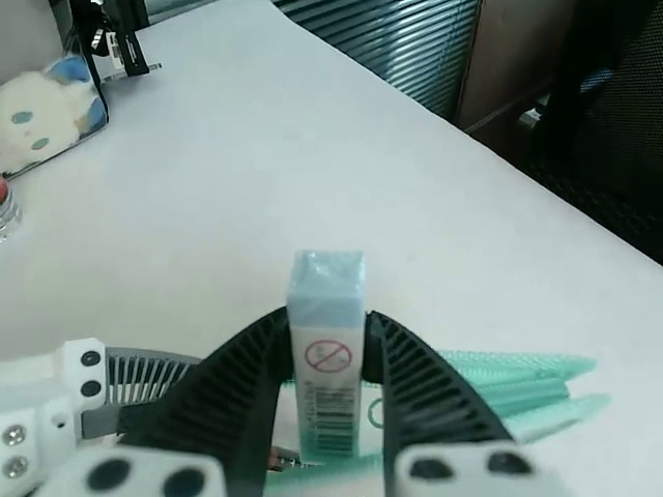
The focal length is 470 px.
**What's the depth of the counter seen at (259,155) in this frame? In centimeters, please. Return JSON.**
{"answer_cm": 47.7}

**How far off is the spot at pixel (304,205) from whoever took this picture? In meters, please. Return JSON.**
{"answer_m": 0.441}

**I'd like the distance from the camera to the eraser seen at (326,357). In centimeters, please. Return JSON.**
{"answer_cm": 12.4}

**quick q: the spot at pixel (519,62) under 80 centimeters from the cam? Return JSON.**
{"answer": false}

